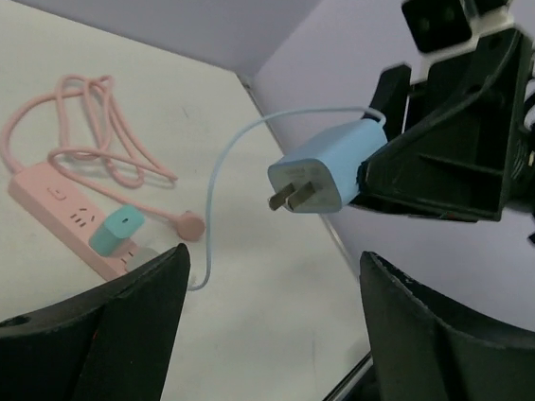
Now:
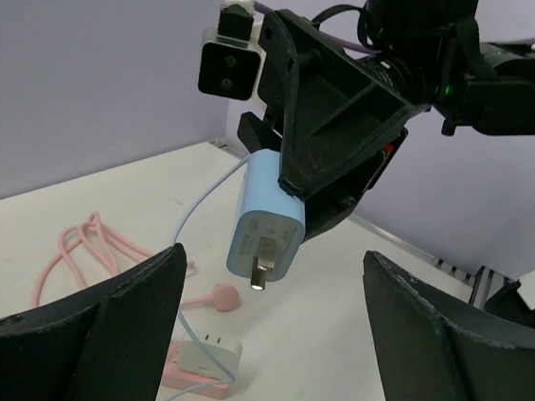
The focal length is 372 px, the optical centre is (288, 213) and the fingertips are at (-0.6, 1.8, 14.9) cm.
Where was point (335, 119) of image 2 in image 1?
[447, 165]
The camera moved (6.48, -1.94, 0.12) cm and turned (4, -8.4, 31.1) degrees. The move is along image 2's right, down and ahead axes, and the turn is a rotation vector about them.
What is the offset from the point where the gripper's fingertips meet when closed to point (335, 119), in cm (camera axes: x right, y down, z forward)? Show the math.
Match in image 1: (447, 165)
Lens distortion: small
Corrected for the turn = (447, 165) rotated by (-4, 8.4, -31.1) degrees = (466, 94)
Shift in x = 466 − 335 = 131 px
Pixels from centre = 466 − 288 = 178 px
Depth = (focal length × move right − pixels from centre × move ahead) / shift = (372 × 6.48 − 178 × 0.12) / 131 = (2410.56 − 21.36) / 131 = 2389.2 / 131 = 18.2 cm
Right of the camera = (x − centre x) × depth / focal length = (335 − 288) × 18.2 / 372 = 2.3 cm
Down from the camera = (y − centre y) × depth / focal length = (119 − 213) × 18.2 / 372 = -4.6 cm
Offset = (right, down, depth) − fingertips = (2.3, -4.6, 18.2) − (-0.6, 1.8, 14.9) = (2.9, -6.4, 3.3) cm
Between the fingers? no
